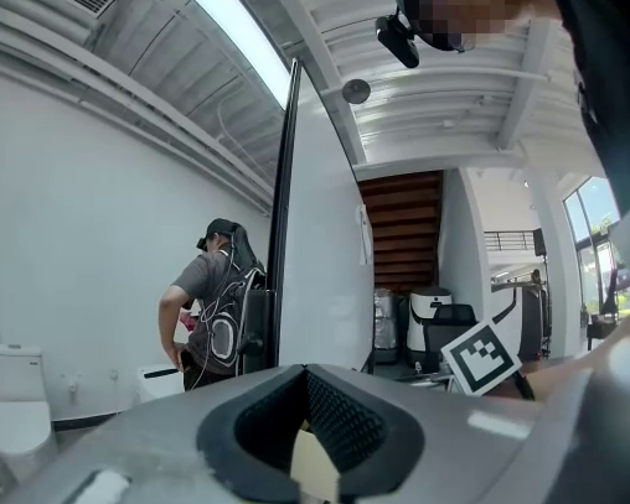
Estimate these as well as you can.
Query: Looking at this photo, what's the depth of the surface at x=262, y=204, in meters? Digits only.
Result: 2.88
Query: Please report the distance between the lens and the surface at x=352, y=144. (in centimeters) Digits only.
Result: 181
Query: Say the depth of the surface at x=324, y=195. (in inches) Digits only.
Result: 16
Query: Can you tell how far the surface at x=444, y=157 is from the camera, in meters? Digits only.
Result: 1.73
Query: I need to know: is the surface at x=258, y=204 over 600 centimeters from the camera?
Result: No
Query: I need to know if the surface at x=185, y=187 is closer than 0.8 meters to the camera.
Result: No
